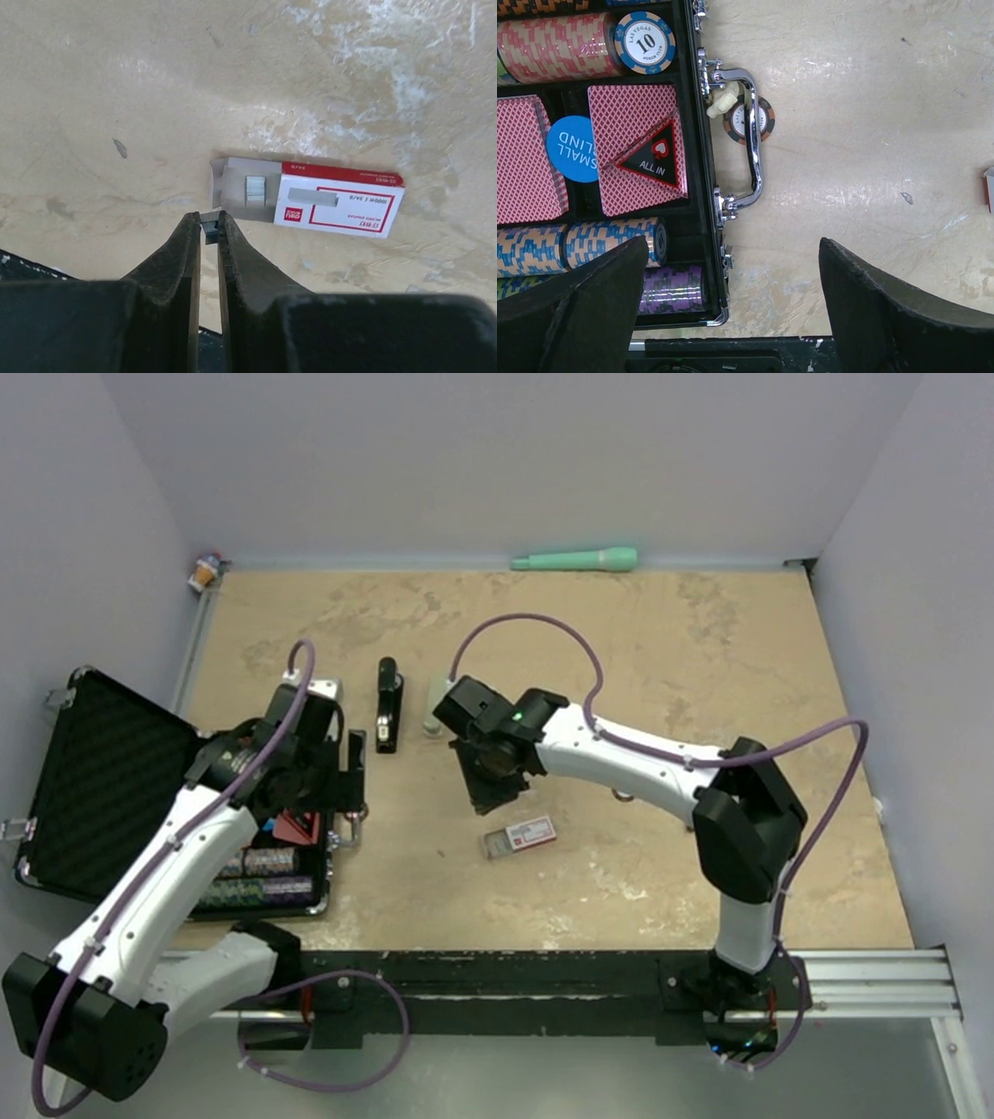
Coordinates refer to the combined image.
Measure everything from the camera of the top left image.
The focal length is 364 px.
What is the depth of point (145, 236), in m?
0.268
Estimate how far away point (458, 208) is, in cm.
21.4
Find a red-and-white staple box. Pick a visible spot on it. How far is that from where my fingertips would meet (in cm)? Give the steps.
Where the fingertips would meet: pixel (208, 241), depth ≈ 14.8 cm
Red-and-white staple box: pixel (320, 196), depth ≈ 20.8 cm
Ahead = object depth - fingertip depth = 20.8 - 14.8 = 6.0 cm
Right of the fingertips ≈ 6.3 cm
Down from the fingertips ≈ -1.5 cm
Total distance = √(ahead² + right² + down²) = √(6.0² + 6.3² + (-1.5)²) = 8.8 cm
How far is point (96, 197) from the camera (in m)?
0.256
